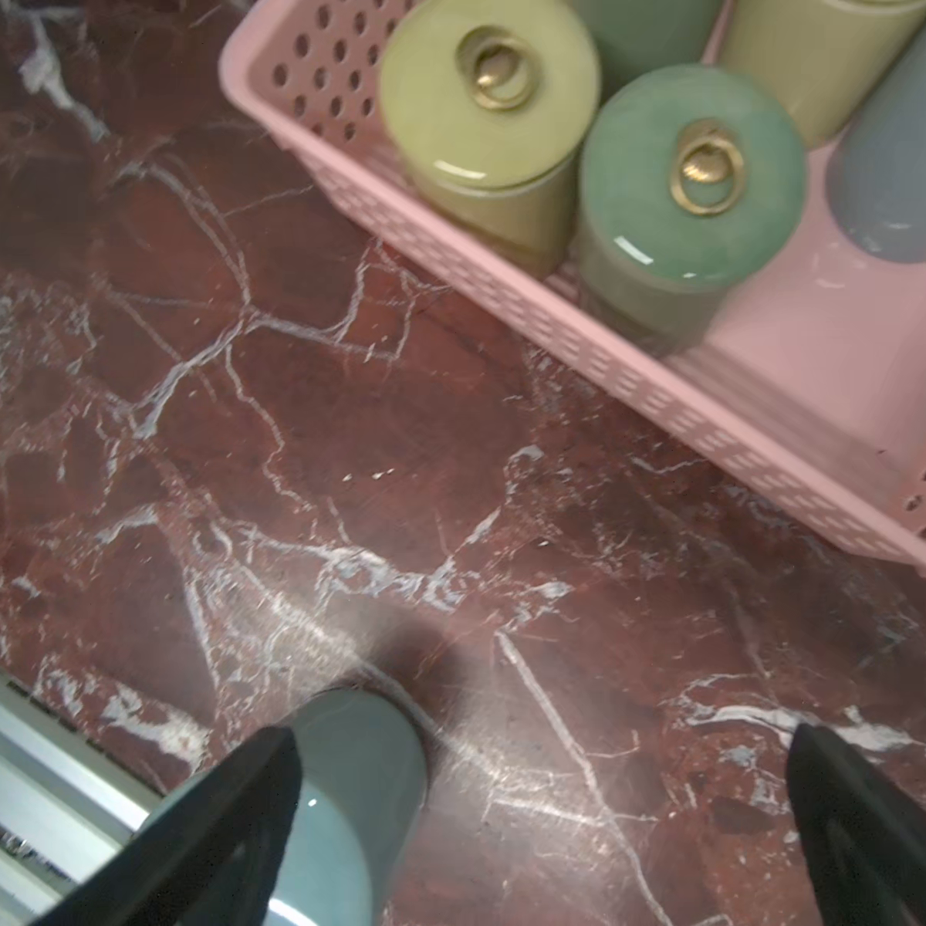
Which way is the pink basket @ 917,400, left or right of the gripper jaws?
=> Hmm, right.
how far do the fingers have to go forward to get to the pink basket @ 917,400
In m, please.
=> 0.182 m more.
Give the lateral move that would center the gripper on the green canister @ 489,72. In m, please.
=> Looks like 0.019 m left.
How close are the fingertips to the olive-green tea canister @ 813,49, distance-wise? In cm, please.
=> roughly 26.7 cm
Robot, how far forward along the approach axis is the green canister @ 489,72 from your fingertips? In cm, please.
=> 14.9 cm more.
